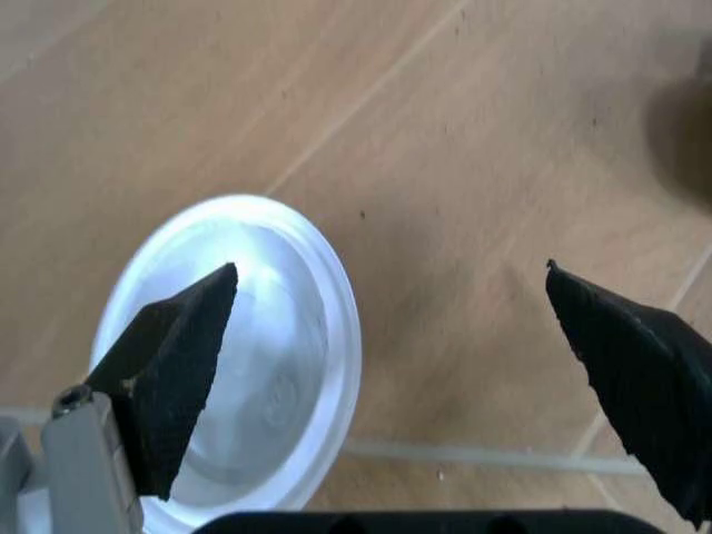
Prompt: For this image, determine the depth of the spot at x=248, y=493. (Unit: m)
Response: 0.122 metres

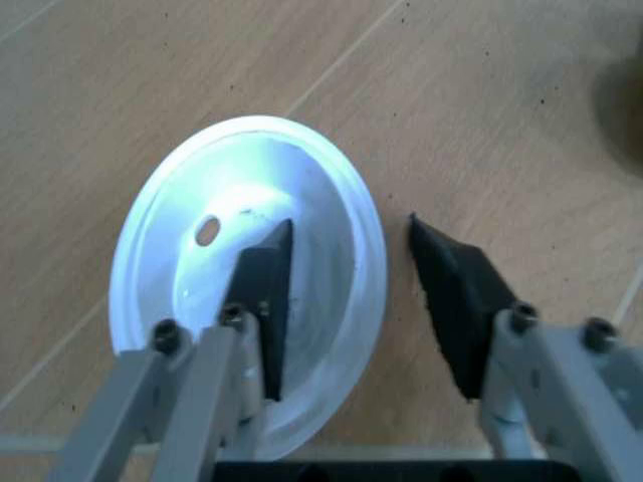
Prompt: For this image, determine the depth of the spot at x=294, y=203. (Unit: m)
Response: 0.148 metres

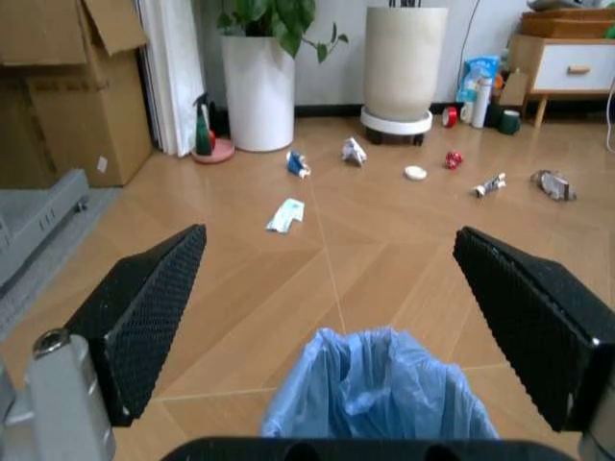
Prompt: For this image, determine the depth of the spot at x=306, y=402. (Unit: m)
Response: 0.389 metres

